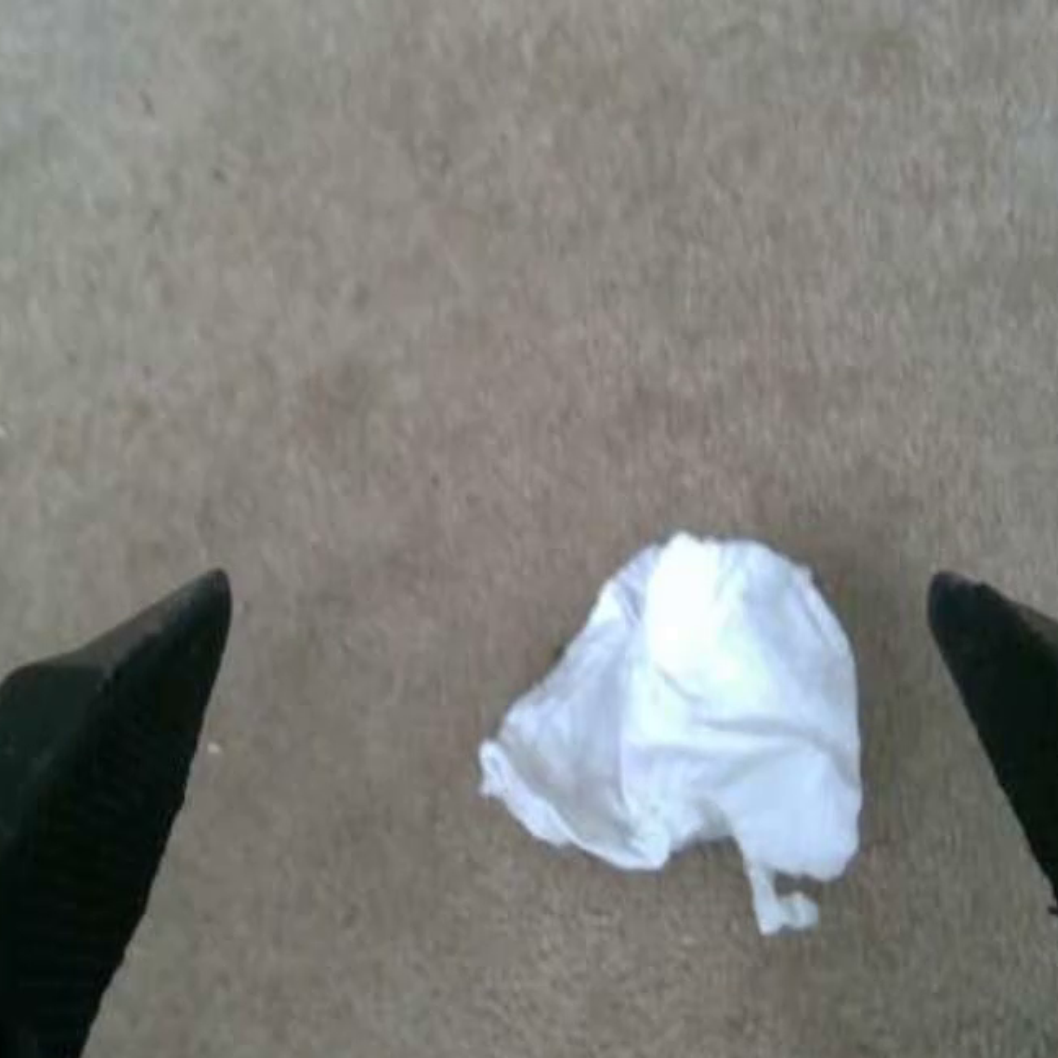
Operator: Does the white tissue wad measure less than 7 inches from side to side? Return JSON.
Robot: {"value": true}
